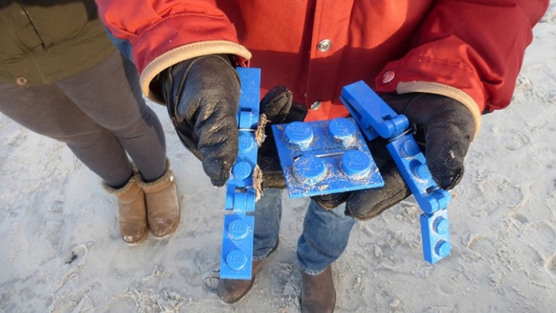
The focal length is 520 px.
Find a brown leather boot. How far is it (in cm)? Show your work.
Location: (162, 204)
Endpoints: (163, 237), (166, 164)
Span in pixels = √((166 − 163)² + (237 − 164)²) = 73 px
Real span ≈ 17.7 cm
Depth = focal length × real span / span in pixels = 520 × 17.7 / 73 = 126.1 cm
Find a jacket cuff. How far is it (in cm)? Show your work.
Location: (183, 57)
Endpoints: (139, 79), (240, 44)
Span in pixels = √((240 − 139)² + (79 − 44)²) = 107 px
Real span ≈ 14.2 cm
Depth = focal length × real span / span in pixels = 520 × 14.2 / 107 = 69.0 cm
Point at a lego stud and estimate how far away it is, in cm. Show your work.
Location: (309, 168)
Endpoints: (294, 162), (324, 175)
Span in pixels = √((324 − 294)² + (175 − 162)²) = 33 px
Real span ≈ 4.6 cm
Depth = focal length × real span / span in pixels = 520 × 4.6 / 33 = 72.5 cm
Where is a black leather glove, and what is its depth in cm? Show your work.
Location: (435, 142)
Endpoints: (346, 214), (463, 106)
Span in pixels = √((463 − 346)² + (214 − 106)²) = 159 px
Real span ≈ 22.0 cm
Depth = focal length × real span / span in pixels = 520 × 22.0 / 159 = 71.9 cm
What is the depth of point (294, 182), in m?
0.710
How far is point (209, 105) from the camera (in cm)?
68.4
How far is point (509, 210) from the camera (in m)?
1.228
